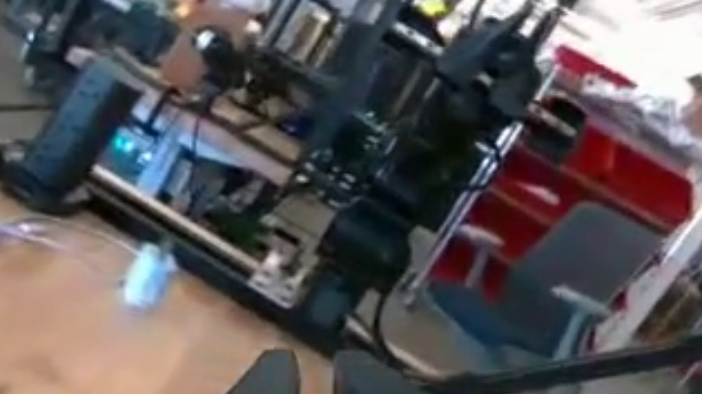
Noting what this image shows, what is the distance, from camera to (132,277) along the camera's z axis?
1.954 feet

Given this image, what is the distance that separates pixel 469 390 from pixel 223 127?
1.58 m

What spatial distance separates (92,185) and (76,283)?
0.714ft

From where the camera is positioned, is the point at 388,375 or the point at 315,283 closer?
the point at 388,375

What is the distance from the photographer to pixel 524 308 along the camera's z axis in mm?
3026

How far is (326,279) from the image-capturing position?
29.18 inches

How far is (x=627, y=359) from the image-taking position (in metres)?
0.72

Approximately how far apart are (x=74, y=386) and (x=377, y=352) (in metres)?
0.39

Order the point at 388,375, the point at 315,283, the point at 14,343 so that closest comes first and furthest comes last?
the point at 388,375 < the point at 14,343 < the point at 315,283

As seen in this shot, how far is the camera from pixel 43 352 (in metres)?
0.44

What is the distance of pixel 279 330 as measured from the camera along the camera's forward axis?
0.72m

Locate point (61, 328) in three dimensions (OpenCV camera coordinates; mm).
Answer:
(-202, 91, 477)

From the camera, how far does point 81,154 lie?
658 mm

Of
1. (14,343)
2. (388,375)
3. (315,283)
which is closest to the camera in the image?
(388,375)

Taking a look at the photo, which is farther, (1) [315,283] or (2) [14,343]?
(1) [315,283]

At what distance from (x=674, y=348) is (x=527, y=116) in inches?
11.30

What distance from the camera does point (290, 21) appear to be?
11.676ft

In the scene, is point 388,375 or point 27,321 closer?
point 388,375

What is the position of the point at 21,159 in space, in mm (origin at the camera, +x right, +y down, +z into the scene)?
(-317, -38, 662)

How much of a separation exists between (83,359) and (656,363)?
53.6cm

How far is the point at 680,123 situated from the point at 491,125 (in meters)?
4.21

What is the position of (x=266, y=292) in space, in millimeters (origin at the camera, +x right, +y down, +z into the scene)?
(-88, 98, 731)

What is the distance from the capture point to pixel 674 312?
4.82 m
